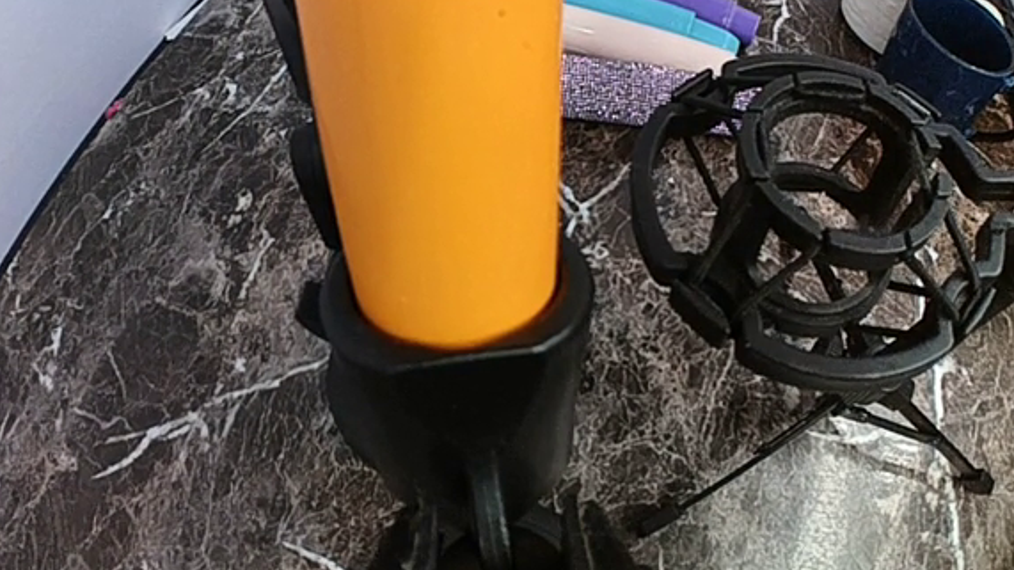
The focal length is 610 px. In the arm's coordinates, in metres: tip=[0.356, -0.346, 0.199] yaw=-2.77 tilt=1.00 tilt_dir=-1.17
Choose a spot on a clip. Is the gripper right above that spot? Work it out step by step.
Clip: at (457, 364)
Spot straight below the gripper: (519, 551)
Error right in the image ~ -0.004 m
Error up in the image ~ 0.019 m
Image right, in the arm's axes = (cos(yaw), sin(yaw)) = (cos(-2.77), sin(-2.77)) = (-0.932, -0.363)
Image up, in the arm's axes = (-sin(yaw), cos(yaw)) = (0.363, -0.932)
Move = error right * image right + error up * image up = -0.004 * (-0.932, -0.363) + 0.019 * (0.363, -0.932) = (0.011, -0.016) m
Goal = tip + move = (0.356, -0.346) + (0.011, -0.016) = (0.367, -0.362) m
Length of the move = sqrt(0.011**2 + (-0.016)**2) = 0.019 m
Lined up (within 0.02 m)? 0.019 < 0.02, so yes
